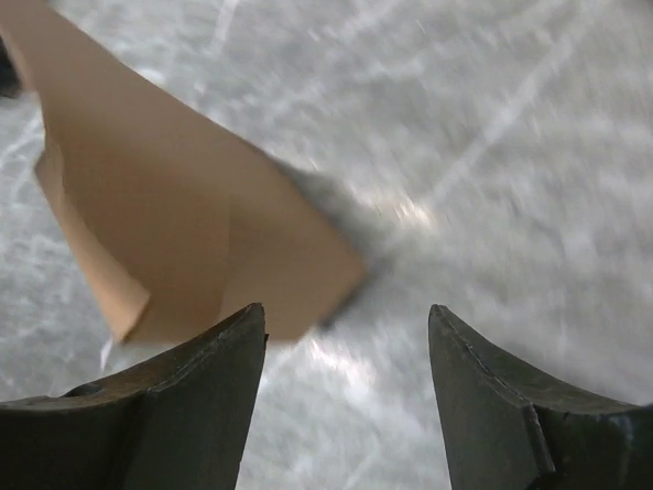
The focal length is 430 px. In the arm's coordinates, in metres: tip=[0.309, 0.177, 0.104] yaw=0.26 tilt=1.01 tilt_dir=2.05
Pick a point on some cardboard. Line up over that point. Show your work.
Cardboard: at (174, 270)
Where the gripper would land: (408, 311)
Error right in the image ≈ -0.062 m
Error up in the image ≈ 0.015 m
Image right, in the arm's axes = (cos(yaw), sin(yaw)) = (cos(0.26), sin(0.26)) = (0.966, 0.257)
Image up, in the arm's axes = (-sin(yaw), cos(yaw)) = (-0.257, 0.966)
Move = error right × image right + error up × image up = -0.062 × (0.966, 0.257) + 0.015 × (-0.257, 0.966) = (-0.064, -0.001) m
Target = tip + move = (0.309, 0.177) + (-0.064, -0.001) = (0.245, 0.176) m
Distance to move = √((-0.064)² + (-0.001)²) = 0.064 m
Already lined up (within 0.02 m)? 0.064 ≥ 0.02, so no
